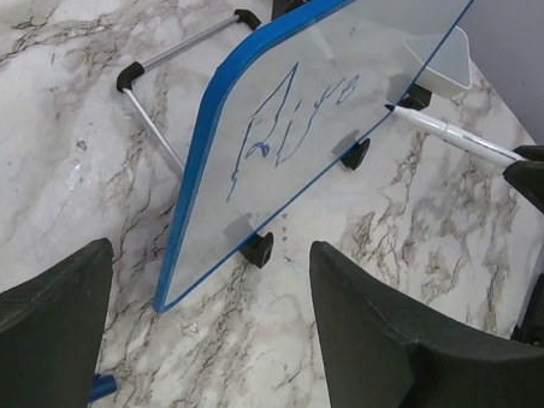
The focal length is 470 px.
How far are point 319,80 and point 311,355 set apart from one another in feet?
0.78

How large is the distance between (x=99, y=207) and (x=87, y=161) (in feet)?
0.11

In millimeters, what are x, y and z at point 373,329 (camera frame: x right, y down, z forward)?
(18, 22, 86)

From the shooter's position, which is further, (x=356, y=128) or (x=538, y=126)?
(x=538, y=126)

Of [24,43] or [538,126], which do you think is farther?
[538,126]

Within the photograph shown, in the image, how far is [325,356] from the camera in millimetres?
128

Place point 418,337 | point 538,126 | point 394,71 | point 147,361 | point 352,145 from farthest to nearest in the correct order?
point 538,126 > point 352,145 > point 394,71 > point 147,361 > point 418,337

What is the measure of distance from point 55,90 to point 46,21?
54 mm

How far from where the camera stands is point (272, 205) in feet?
1.07

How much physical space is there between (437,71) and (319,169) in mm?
156

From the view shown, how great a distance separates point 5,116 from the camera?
0.932 feet

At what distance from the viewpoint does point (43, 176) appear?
289 millimetres

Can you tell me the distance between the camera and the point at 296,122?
22.1 centimetres

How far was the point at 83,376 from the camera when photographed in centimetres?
11.7

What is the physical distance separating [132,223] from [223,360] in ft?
0.37

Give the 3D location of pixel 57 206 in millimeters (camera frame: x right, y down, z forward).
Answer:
(-137, 2, 289)

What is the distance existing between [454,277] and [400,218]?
86 mm

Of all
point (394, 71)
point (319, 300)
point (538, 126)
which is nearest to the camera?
point (319, 300)

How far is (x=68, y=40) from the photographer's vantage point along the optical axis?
31.9 centimetres

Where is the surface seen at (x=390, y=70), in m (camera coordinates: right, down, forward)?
(0.075, -0.085, 0.305)

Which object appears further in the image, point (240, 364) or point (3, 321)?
point (240, 364)

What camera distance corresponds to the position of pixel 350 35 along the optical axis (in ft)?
0.62

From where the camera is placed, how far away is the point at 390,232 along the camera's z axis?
1.476 ft
